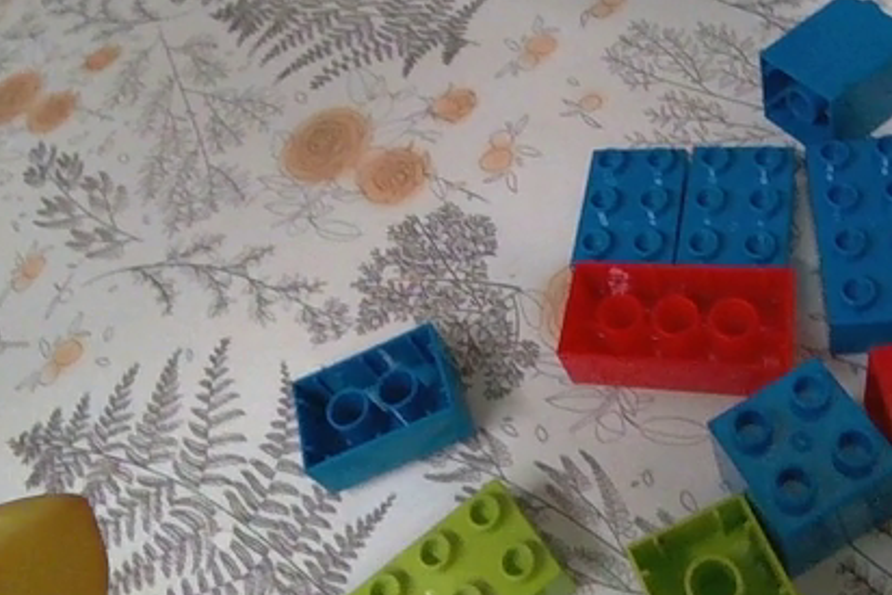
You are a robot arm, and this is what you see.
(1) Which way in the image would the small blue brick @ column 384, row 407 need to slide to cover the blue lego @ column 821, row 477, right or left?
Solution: right
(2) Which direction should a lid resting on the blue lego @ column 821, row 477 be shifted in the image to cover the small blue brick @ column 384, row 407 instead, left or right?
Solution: left
